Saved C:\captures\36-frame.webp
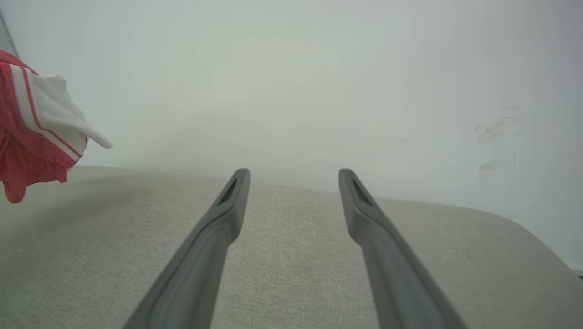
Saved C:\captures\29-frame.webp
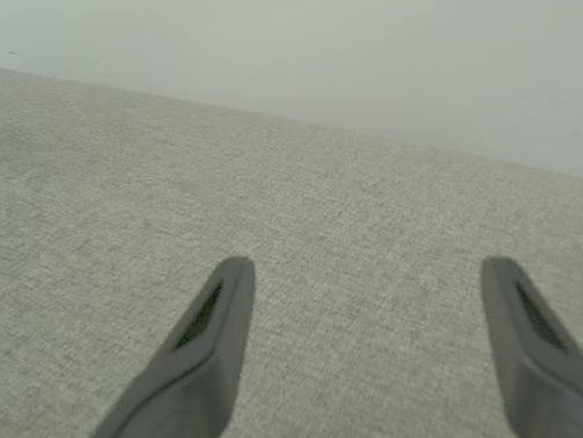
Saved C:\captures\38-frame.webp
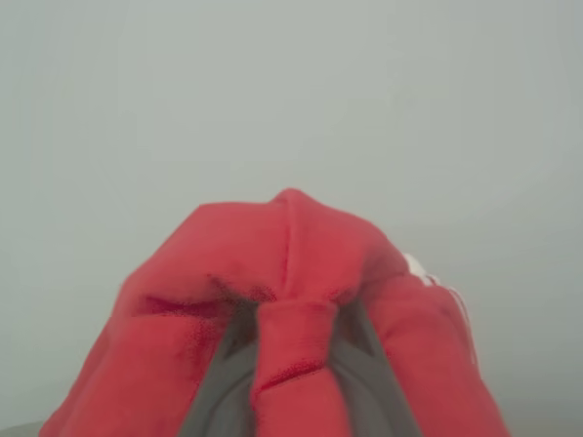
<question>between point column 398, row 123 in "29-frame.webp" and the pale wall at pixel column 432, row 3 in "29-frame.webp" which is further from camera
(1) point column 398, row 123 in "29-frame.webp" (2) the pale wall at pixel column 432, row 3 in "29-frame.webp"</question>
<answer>(1) point column 398, row 123 in "29-frame.webp"</answer>
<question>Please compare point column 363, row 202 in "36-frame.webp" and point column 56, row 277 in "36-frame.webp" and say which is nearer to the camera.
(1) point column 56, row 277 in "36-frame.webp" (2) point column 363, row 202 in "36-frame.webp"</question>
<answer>(2) point column 363, row 202 in "36-frame.webp"</answer>
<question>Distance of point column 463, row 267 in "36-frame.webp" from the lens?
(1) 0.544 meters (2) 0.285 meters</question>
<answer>(2) 0.285 meters</answer>
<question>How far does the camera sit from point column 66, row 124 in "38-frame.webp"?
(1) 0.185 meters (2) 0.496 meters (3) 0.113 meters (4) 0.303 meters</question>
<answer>(2) 0.496 meters</answer>
